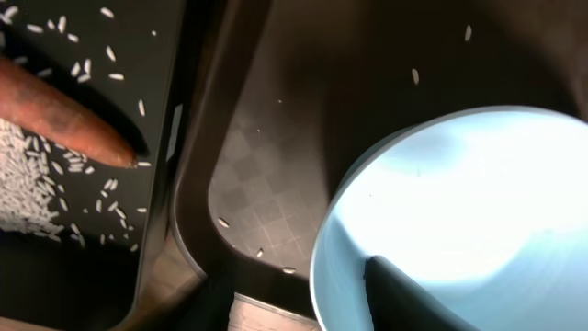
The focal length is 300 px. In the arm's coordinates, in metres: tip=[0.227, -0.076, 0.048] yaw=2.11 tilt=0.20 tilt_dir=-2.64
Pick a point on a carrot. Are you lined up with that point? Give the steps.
Carrot: at (38, 107)
Spot straight below the gripper: (293, 204)
Error right in the image ≈ -0.103 m
Error up in the image ≈ 0.049 m
Image right, in the arm's axes = (cos(yaw), sin(yaw)) = (cos(2.11), sin(2.11)) = (-0.513, 0.858)
Image up, in the arm's axes = (-sin(yaw), cos(yaw)) = (-0.858, -0.513)
Move = error right × image right + error up × image up = -0.103 × (-0.513, 0.858) + 0.049 × (-0.858, -0.513) = (0.011, -0.114) m
Goal = tip + move = (0.227, -0.076) + (0.011, -0.114) = (0.238, -0.190) m
Distance to move = √(0.011² + (-0.114)²) = 0.115 m
Lined up (within 0.02 m)? 0.115 ≥ 0.02, so no
